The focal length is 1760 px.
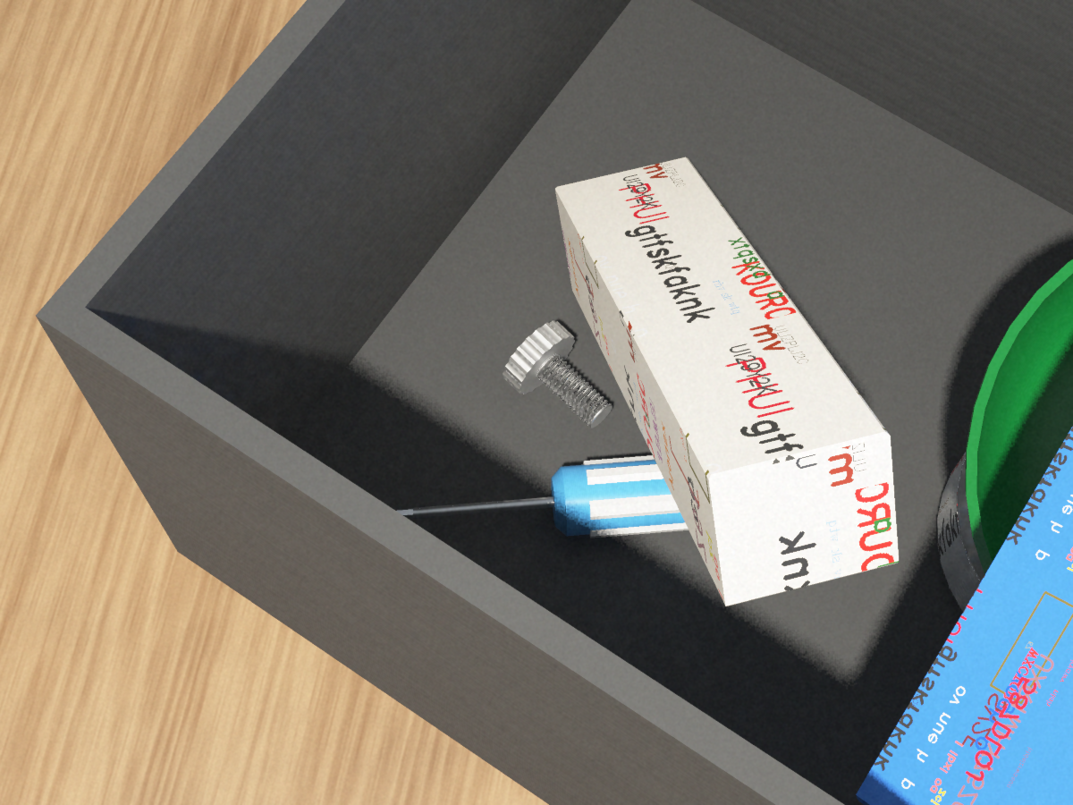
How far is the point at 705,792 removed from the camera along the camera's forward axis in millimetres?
365

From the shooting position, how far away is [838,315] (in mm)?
559

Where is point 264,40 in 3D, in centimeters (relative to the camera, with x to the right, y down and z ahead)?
(-9.2, -12.3, 59.8)

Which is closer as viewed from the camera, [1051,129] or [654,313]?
[654,313]

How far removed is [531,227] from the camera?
0.570 meters

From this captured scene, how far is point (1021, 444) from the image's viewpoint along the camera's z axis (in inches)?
18.77

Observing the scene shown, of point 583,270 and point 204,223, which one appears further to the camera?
point 583,270

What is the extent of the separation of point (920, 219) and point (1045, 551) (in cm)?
21.3

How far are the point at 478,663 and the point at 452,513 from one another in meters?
0.128

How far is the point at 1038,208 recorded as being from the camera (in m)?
0.574

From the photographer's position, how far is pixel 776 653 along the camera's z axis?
518 millimetres

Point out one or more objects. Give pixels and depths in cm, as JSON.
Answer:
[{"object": "box", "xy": [729, 385], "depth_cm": 42.5}]

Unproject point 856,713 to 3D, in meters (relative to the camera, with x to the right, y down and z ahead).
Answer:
(0.093, 0.090, 0.512)

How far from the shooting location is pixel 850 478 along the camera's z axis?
0.401 metres

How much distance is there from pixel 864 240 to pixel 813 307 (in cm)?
3.0

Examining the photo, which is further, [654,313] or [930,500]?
[930,500]

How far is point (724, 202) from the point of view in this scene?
574 mm

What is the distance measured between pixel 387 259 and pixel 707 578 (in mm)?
135
